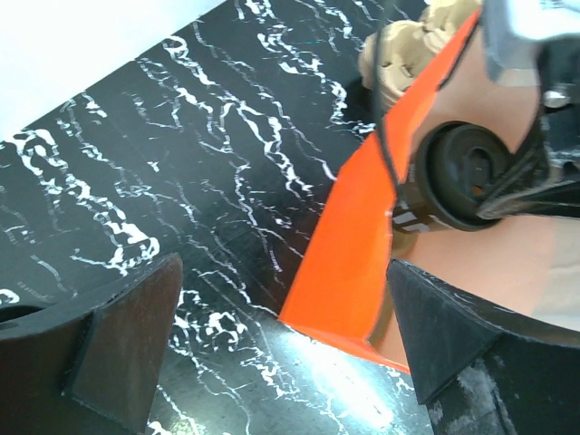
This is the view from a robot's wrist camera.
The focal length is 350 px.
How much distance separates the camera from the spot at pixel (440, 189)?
0.258 m.
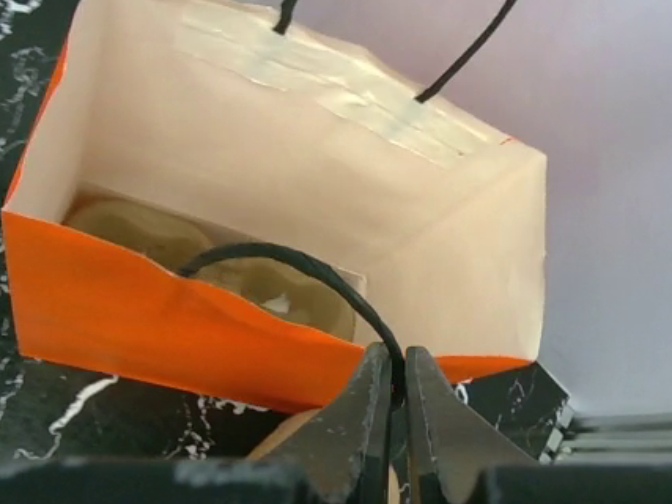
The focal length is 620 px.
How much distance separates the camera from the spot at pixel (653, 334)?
0.477 m.
